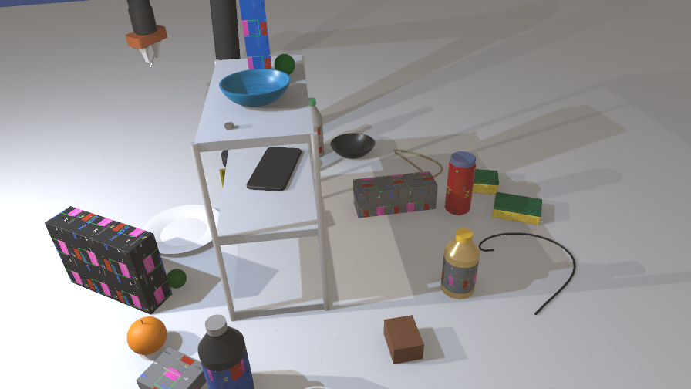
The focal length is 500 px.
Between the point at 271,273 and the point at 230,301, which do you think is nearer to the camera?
the point at 230,301

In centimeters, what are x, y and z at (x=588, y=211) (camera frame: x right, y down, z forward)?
(58.1, 4.0, 118.8)

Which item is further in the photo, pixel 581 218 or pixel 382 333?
pixel 581 218

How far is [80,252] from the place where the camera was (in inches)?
37.28

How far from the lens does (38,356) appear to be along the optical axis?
0.881 metres

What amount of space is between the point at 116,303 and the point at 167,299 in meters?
0.101

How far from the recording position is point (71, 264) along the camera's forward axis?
0.991m

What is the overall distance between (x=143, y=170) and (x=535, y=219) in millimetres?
1046

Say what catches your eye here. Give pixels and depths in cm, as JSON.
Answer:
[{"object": "ball", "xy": [284, 63], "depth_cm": 92.2}, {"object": "box", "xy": [394, 194], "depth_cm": 116.8}, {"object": "plate", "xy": [181, 228], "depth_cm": 117.0}, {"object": "bottle", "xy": [224, 356], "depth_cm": 72.1}]

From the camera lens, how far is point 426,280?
1010mm

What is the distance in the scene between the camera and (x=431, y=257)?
1068mm

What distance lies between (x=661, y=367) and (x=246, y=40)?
885 mm

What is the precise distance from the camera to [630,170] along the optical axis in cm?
133.4

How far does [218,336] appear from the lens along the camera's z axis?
0.719 m

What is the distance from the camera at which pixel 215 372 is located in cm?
73.0

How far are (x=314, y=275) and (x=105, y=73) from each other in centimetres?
157.0

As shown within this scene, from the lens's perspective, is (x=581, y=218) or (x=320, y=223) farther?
(x=581, y=218)

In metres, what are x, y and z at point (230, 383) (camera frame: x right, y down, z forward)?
(-0.172, 0.283, 0.748)
